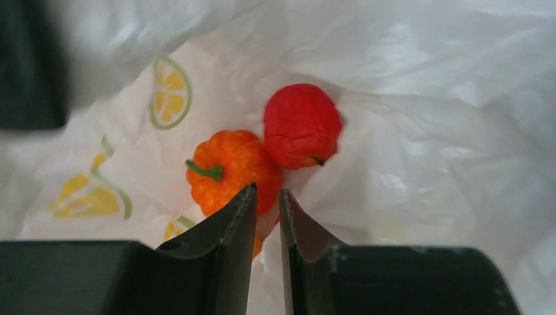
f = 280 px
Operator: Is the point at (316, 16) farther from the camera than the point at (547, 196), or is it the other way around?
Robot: The point at (316, 16).
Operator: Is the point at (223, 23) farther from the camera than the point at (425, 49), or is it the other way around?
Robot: The point at (223, 23).
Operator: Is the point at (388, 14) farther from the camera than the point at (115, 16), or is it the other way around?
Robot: The point at (115, 16).
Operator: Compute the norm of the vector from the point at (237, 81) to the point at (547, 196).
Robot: 274 millimeters.
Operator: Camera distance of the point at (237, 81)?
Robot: 295 millimeters.
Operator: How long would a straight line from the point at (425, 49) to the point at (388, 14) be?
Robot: 45 millimeters.
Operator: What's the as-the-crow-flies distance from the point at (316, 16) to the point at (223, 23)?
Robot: 102 millimeters.
